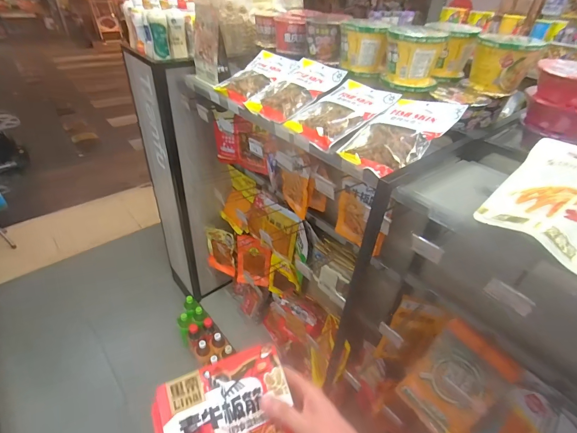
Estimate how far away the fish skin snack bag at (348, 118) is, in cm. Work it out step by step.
Edge pixels: (284, 126), (401, 95)
Actual size: about 28.8 cm
Apparent size = sqrt((401 - 284)^2 + (126 - 95)^2) = 121 px
Focal length: about 320 px
Distance = focal length * actual size / apparent size = 320 * 28.8 / 121 = 76.2 cm
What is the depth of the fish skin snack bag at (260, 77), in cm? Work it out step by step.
Edge pixels: (214, 88), (297, 61)
Actual size: about 25.5 cm
Apparent size = sqrt((297 - 214)^2 + (88 - 61)^2) = 87 px
Distance = focal length * actual size / apparent size = 320 * 25.5 / 87 = 93.8 cm
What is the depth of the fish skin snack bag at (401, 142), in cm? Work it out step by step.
Edge pixels: (337, 152), (466, 105)
Actual size: about 28.6 cm
Apparent size = sqrt((466 - 337)^2 + (152 - 105)^2) = 137 px
Distance = focal length * actual size / apparent size = 320 * 28.6 / 137 = 66.8 cm
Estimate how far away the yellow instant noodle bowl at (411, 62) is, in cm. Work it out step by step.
Edge pixels: (386, 37), (448, 37)
Actual size: about 15.3 cm
Apparent size = 448 - 386 = 62 px
Distance = focal length * actual size / apparent size = 320 * 15.3 / 62 = 79.0 cm
